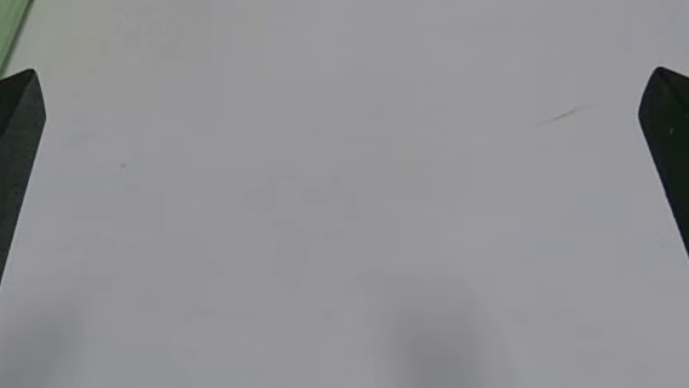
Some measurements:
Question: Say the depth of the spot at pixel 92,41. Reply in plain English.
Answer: Measured from the camera, the spot at pixel 92,41 is 29.1 centimeters away.

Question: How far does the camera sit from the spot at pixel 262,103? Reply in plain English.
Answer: The spot at pixel 262,103 appears at a camera distance of 26.7 centimeters.

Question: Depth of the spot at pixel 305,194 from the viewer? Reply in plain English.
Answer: The distance between the camera and the spot at pixel 305,194 comes out to 23.7 centimeters.

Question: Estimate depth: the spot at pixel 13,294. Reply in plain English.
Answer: From the viewpoint of this photo, the spot at pixel 13,294 is 20.9 centimeters away.

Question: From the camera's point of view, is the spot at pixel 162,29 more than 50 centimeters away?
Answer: no

